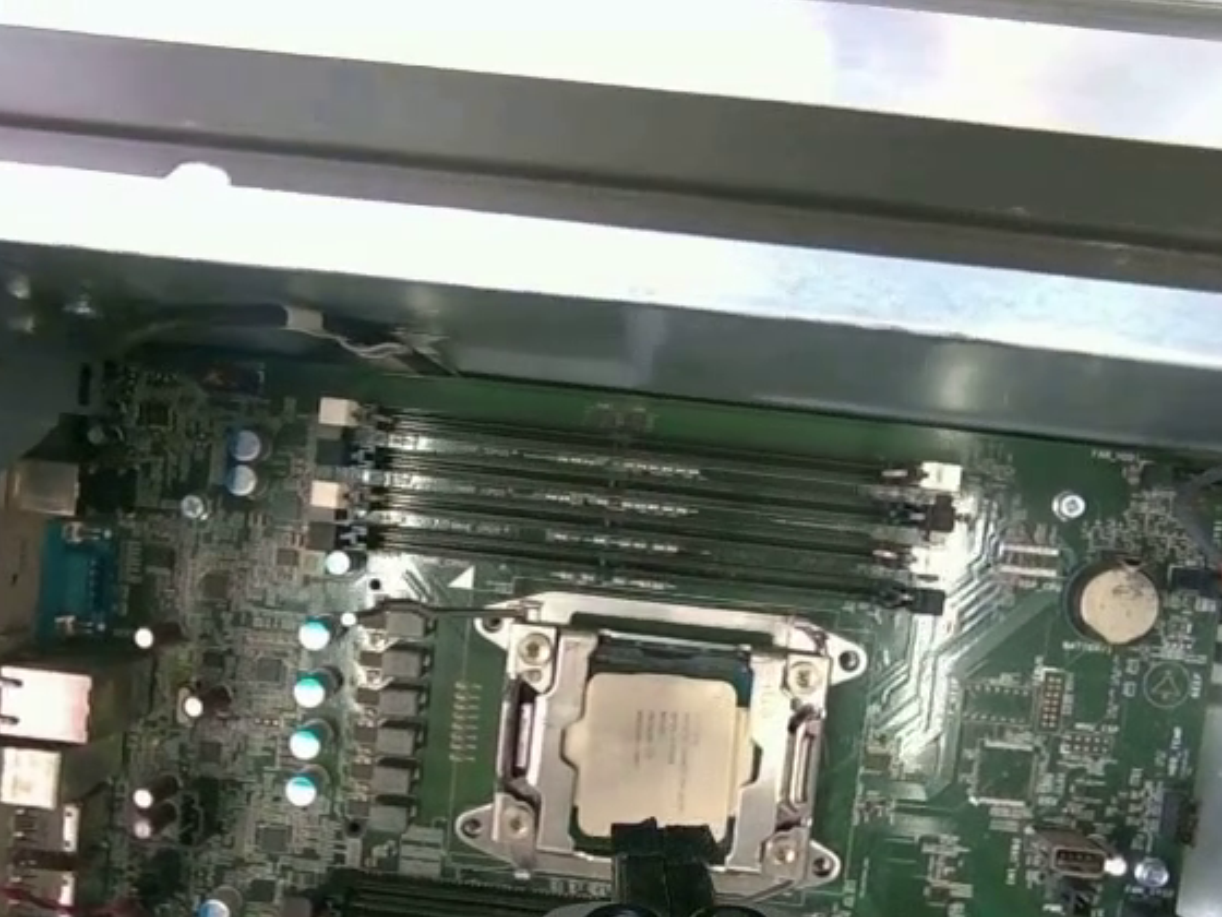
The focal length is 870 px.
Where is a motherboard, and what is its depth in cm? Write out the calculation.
Position in the image: (459, 623)
Opposite edges: (150, 699), (1209, 654)
Size in the image = √((1209 - 150)² + (699 - 654)²) = 1060 px
Real size ≈ 28.8 cm
Depth = focal length × real size / size in the image = 870 × 28.8 / 1060 = 23.6 cm
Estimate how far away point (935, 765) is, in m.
0.233
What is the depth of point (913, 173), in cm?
7.5
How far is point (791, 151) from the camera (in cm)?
7.6
